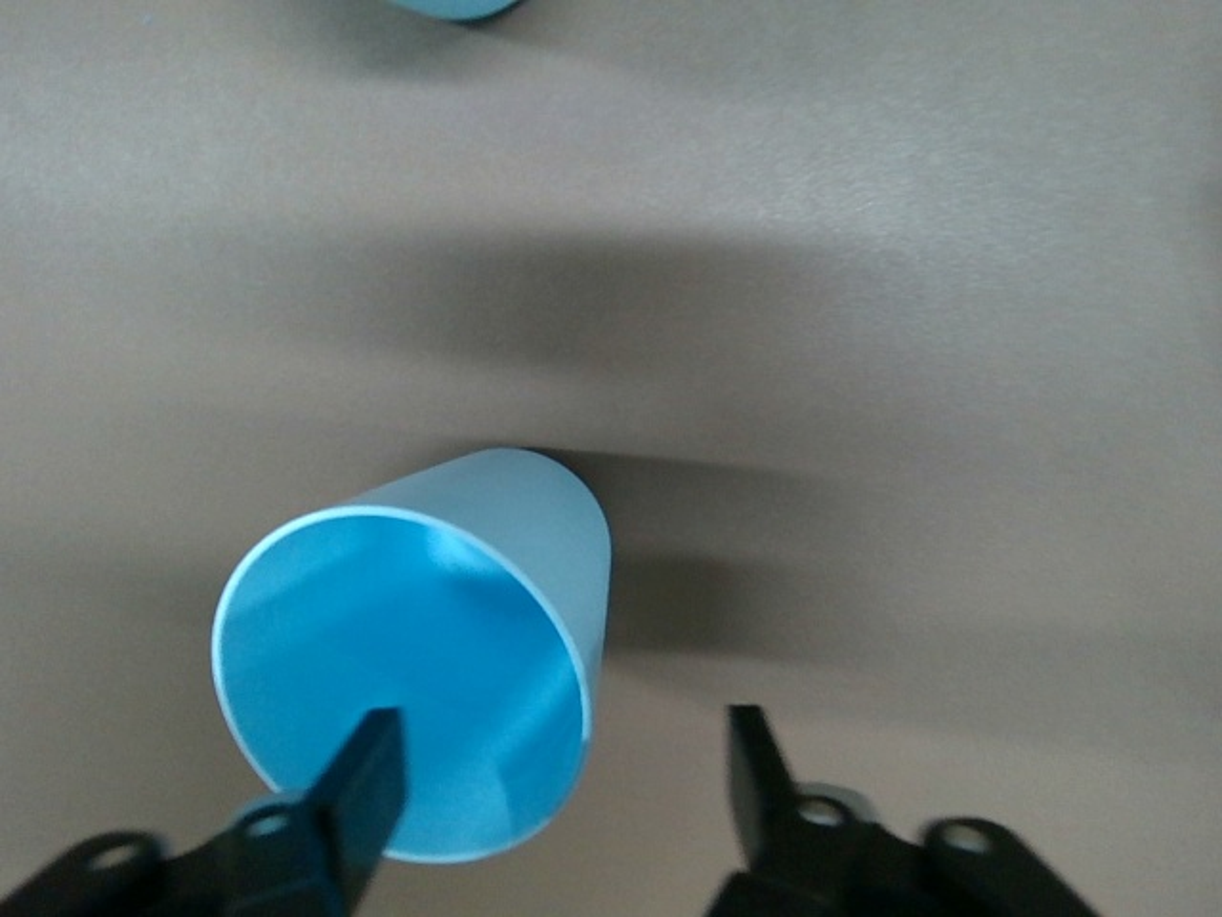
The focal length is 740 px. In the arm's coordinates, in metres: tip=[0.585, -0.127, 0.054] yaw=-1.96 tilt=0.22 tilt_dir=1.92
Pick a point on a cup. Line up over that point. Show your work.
Cup: at (413, 648)
Going straight down, the gripper lands at: (567, 730)
Error right in the image ≈ -0.049 m
Error up in the image ≈ -0.001 m
Image right, in the arm's axes = (cos(yaw), sin(yaw)) = (cos(-1.96), sin(-1.96)) = (-0.379, -0.925)
Image up, in the arm's axes = (-sin(yaw), cos(yaw)) = (0.925, -0.379)
Move = error right × image right + error up × image up = -0.049 × (-0.379, -0.925) + (-0.001) × (0.925, -0.379) = (0.018, 0.046) m
Target = tip + move = (0.585, -0.127) + (0.018, 0.046) = (0.603, -0.081) m
Length of the move = √(0.018² + 0.046²) = 0.049 m
Lined up before the move (within 0.02 m)? 0.049 ≥ 0.02, so no
